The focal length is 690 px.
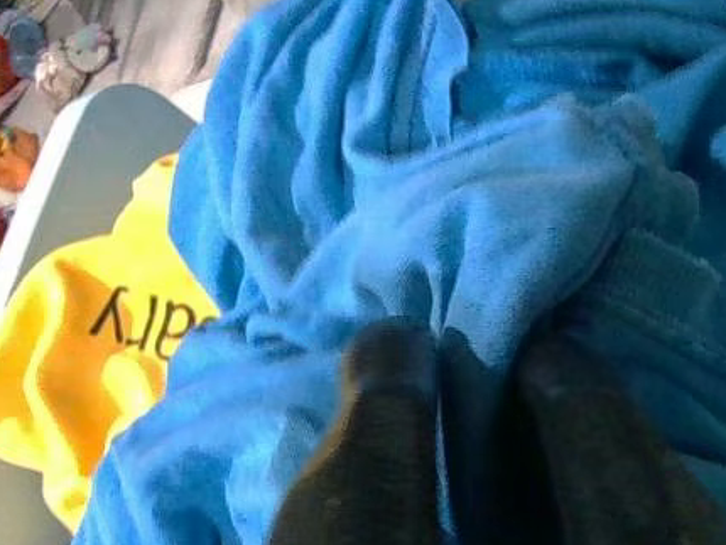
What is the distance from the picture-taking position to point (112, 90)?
387 mm

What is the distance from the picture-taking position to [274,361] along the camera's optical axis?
0.523ft

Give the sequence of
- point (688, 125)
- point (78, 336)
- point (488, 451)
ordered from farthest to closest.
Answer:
point (78, 336) > point (688, 125) > point (488, 451)

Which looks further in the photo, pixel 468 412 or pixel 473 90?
pixel 473 90

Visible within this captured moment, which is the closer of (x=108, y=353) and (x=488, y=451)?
(x=488, y=451)

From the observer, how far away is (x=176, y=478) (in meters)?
0.160

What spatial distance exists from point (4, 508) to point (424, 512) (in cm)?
31.7

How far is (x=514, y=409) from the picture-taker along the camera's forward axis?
83 mm

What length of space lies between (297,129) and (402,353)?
0.131m

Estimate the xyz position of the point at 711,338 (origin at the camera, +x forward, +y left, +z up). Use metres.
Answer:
(0.104, -0.055, -0.010)

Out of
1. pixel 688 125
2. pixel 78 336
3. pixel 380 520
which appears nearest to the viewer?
pixel 380 520

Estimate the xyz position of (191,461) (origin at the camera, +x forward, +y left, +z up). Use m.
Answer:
(0.158, 0.038, -0.043)

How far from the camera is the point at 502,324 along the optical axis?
0.085 m

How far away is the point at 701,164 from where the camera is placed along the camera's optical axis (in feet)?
0.576

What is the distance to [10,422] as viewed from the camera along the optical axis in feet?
0.985

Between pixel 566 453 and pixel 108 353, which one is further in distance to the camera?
pixel 108 353

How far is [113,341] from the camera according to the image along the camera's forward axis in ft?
0.955

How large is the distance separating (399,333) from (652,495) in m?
0.035

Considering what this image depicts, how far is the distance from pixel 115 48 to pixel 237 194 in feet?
5.567

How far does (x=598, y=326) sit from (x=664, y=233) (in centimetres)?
3.1

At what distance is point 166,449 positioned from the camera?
0.164 metres

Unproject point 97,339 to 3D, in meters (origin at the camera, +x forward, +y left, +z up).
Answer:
(0.290, 0.107, -0.028)

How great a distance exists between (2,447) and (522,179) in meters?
0.283
